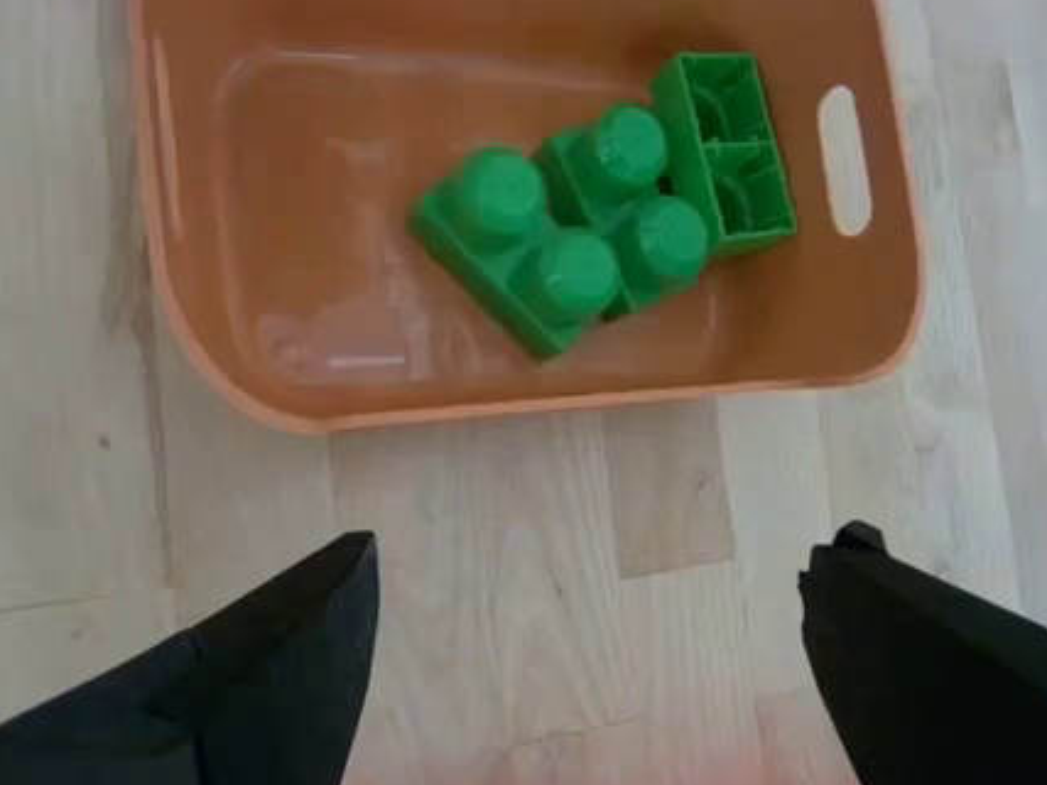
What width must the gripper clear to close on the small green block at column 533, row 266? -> To grasp the small green block at column 533, row 266, the gripper must open about 3.4 centimetres.
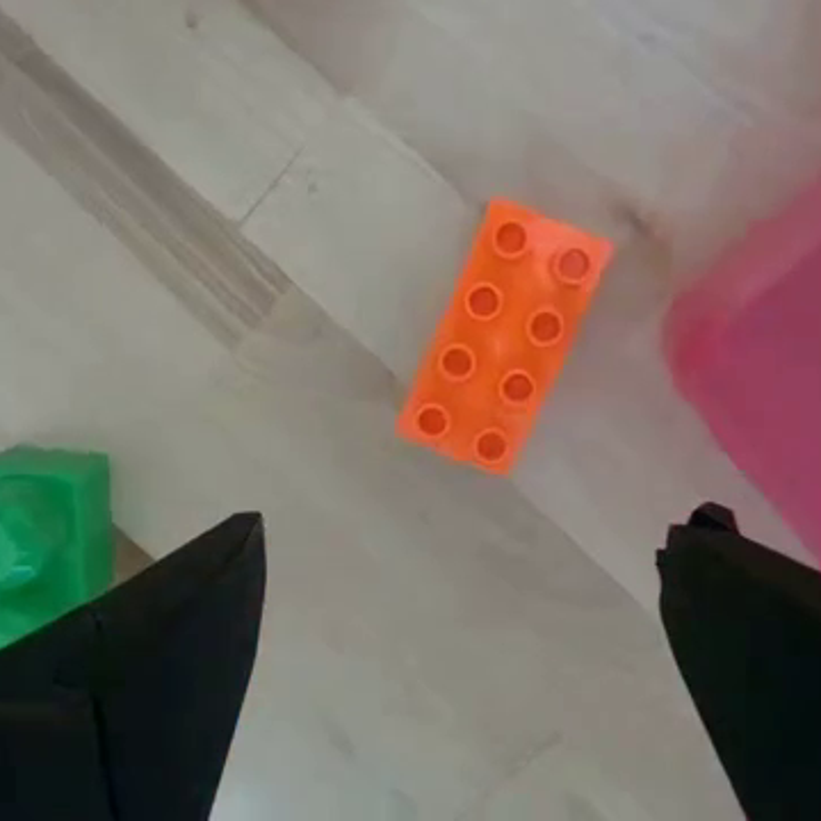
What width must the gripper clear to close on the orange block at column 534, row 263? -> To grasp the orange block at column 534, row 263, the gripper must open about 3.1 centimetres.
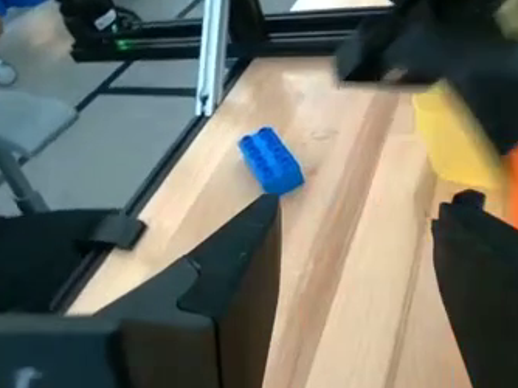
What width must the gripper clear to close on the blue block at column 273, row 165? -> To grasp the blue block at column 273, row 165, the gripper must open about 3.3 centimetres.
